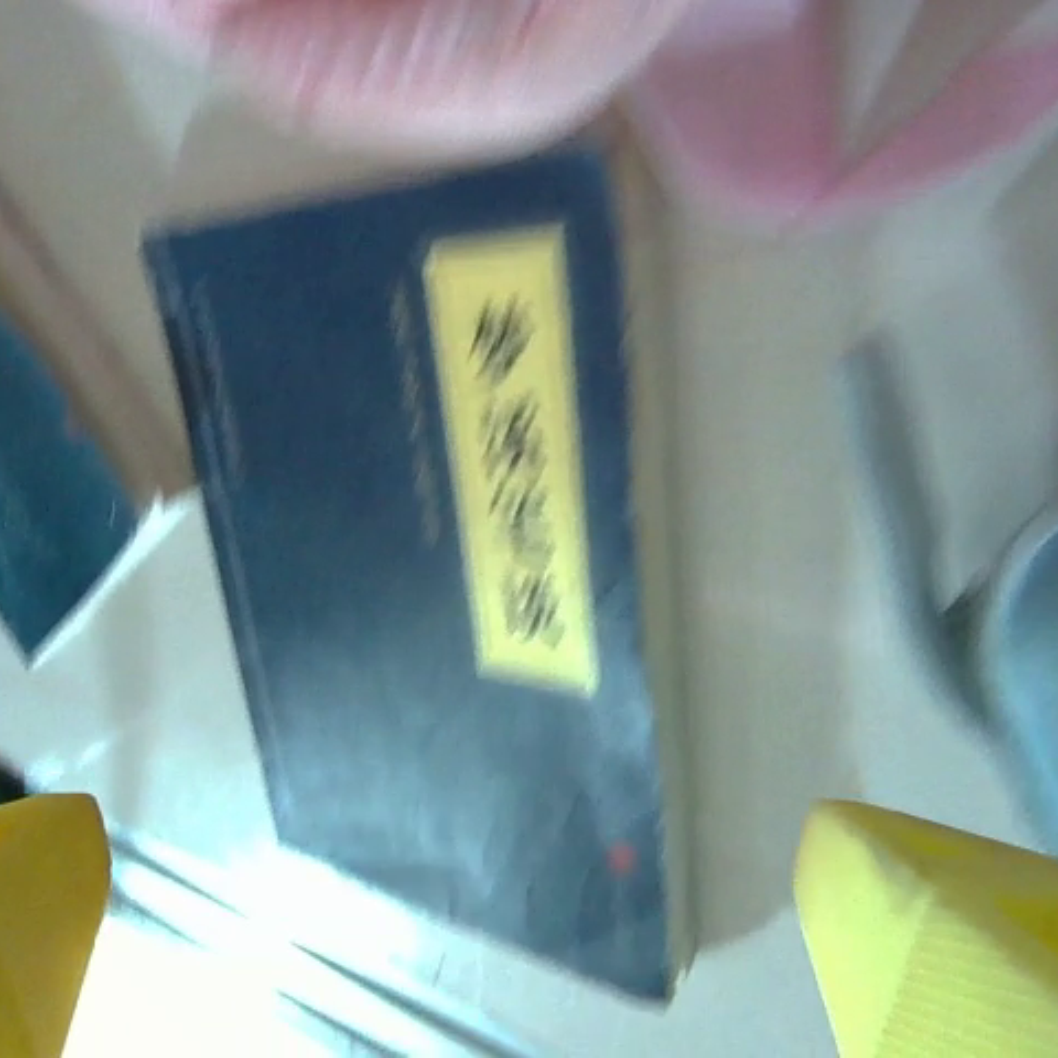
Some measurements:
**Report the longest visible dimension of the navy book @ 426,552.
A: 4 centimetres
B: 9 centimetres
C: 18 centimetres**
C

